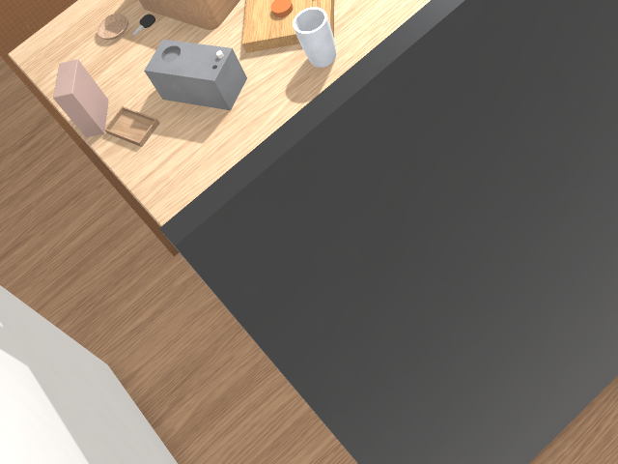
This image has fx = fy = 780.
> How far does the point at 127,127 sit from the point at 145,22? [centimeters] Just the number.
21
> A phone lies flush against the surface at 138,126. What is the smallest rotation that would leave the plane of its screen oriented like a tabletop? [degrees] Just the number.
0
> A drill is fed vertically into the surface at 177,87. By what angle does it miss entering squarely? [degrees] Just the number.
90
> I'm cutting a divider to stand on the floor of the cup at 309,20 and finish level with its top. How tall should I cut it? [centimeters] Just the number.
7
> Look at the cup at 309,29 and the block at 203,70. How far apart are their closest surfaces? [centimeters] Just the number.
9
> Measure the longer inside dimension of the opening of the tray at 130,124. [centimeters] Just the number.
7
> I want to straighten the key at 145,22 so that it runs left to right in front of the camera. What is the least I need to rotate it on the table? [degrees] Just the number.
48
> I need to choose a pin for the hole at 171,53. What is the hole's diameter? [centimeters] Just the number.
3
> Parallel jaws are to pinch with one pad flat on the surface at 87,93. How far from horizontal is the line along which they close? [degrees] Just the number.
0
